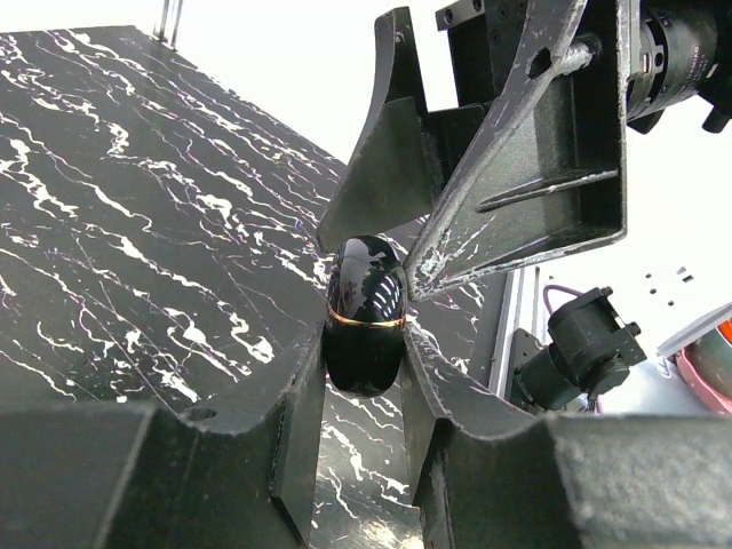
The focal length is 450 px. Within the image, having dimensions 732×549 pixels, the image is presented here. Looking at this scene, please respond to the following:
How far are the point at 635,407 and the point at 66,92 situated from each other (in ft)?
2.779

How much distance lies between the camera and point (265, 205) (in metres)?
0.554

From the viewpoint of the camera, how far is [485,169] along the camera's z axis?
0.464 ft

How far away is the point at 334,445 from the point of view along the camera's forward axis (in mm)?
375

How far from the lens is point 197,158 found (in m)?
0.554

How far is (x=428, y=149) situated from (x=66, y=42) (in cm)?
62.1

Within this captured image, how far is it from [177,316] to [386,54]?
0.284 m

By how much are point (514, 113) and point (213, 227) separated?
410 mm

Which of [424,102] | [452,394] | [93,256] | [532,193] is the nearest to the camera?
[452,394]

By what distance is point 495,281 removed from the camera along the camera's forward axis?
0.692 m

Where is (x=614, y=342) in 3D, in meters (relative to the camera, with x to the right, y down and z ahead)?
(0.234, 0.061, 0.420)

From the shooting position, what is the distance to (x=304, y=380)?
3.80 inches

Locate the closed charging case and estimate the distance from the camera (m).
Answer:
(366, 300), 0.120 m

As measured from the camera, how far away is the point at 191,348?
0.375m

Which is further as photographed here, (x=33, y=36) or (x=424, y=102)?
(x=33, y=36)

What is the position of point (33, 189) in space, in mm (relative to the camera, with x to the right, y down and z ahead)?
(-311, -83, 411)

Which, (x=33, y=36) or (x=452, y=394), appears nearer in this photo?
(x=452, y=394)

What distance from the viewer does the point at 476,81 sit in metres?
0.210
